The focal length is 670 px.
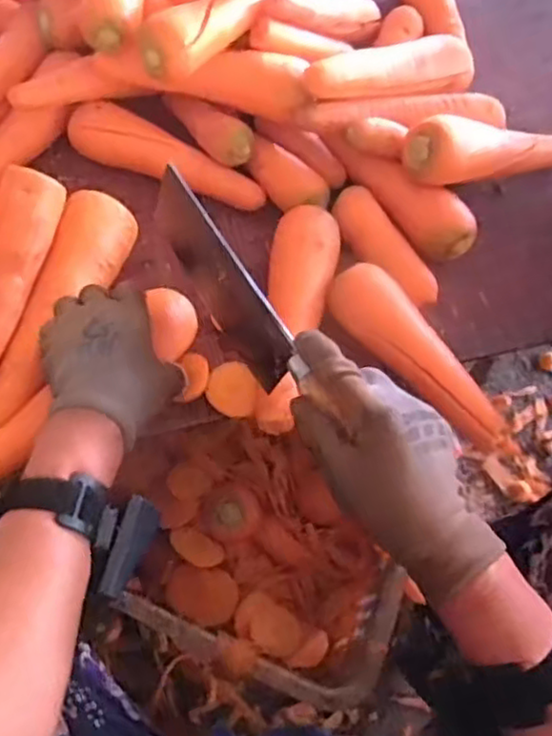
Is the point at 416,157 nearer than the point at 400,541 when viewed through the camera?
No

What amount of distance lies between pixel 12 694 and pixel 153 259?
39.6 cm

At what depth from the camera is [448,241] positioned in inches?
24.14

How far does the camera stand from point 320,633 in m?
0.653

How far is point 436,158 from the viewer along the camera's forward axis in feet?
1.917

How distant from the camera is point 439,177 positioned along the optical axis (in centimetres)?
59.4

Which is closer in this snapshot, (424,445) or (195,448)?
(424,445)

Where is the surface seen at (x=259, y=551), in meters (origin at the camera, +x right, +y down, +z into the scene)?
(-0.018, 0.180, 0.667)

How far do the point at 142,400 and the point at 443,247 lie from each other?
0.315 meters

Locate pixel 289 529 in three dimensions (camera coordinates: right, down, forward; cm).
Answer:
(1.1, 15.9, 67.0)

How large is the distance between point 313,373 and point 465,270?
0.865 ft

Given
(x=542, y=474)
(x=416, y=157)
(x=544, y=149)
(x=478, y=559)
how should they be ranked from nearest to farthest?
1. (x=478, y=559)
2. (x=416, y=157)
3. (x=544, y=149)
4. (x=542, y=474)

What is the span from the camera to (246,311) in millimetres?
496

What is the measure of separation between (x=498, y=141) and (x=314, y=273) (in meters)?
0.209

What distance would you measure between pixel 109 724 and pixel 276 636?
0.216 metres

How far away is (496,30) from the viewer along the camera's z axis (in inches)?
30.90

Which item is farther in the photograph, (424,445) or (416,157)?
(416,157)

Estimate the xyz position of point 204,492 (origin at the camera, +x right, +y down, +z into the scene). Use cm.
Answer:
(-7.6, 12.7, 68.9)

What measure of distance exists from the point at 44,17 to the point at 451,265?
1.514ft

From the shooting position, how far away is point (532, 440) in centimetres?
93.4

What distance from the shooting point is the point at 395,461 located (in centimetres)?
40.4

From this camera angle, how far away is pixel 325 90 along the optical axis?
605 millimetres

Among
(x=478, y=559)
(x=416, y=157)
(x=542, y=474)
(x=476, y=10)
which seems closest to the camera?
(x=478, y=559)
